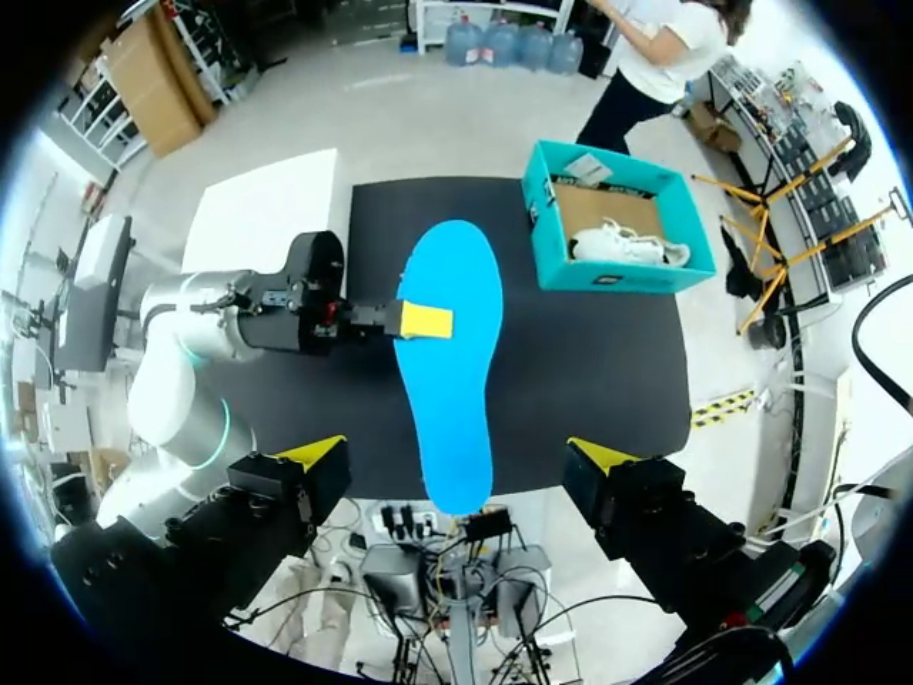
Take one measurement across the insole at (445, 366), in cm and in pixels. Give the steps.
True size: about 7.0 cm
Edges: (398, 364), (487, 369)
Size in the image = sqrt((487 - 398)^2 + (369 - 364)^2) = 89 px
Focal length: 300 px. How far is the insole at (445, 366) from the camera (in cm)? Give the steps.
Depth = focal length * true size / size in the image = 300 * 7.0 / 89 = 23.6 cm
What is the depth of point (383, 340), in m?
0.58
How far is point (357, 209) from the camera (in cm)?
62.8
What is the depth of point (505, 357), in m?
0.58
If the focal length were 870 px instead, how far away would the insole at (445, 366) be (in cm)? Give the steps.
Depth = focal length * true size / size in the image = 870 * 7.0 / 89 = 68.4 cm
